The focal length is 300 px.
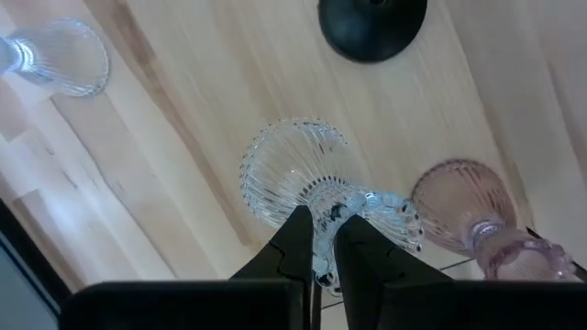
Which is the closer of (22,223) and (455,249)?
(455,249)

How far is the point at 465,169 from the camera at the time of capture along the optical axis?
21.3 cm

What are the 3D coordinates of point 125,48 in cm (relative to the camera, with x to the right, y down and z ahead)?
(-16.0, -11.1, 27.5)

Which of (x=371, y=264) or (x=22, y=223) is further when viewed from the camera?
(x=22, y=223)

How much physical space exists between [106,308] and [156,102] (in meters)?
0.28

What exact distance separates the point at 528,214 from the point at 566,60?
0.435ft

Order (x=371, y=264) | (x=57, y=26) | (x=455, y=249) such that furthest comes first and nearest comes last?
(x=57, y=26), (x=455, y=249), (x=371, y=264)

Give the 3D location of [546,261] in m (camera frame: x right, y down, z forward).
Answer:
(0.121, 0.046, 0.142)

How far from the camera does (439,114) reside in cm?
21.2

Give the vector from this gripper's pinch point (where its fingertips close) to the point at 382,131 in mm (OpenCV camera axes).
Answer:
(53, -45, 110)

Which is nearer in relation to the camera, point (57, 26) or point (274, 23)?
point (274, 23)

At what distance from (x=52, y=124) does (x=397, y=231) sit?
0.36 m

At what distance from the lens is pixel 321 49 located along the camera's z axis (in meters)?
0.21

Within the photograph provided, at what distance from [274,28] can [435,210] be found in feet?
0.57

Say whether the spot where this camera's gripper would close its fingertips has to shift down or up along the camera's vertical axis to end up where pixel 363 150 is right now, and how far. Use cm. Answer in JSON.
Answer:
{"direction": "up", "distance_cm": 3.1}

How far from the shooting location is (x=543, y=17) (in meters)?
0.23

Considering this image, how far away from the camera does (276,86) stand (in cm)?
22.1

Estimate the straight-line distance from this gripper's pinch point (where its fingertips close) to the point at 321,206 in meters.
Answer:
0.007

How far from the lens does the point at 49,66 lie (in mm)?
247

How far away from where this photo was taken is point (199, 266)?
330mm

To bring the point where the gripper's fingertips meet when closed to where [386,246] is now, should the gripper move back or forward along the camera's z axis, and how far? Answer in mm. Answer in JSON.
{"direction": "back", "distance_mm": 36}

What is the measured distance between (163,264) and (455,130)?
0.32m

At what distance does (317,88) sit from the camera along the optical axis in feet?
0.71

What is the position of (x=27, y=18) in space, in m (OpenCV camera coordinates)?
(-0.256, -0.141, 0.279)

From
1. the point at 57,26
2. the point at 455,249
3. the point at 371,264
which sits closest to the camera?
the point at 371,264

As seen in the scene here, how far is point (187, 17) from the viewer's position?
21.6 centimetres

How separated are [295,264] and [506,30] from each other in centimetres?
27.0
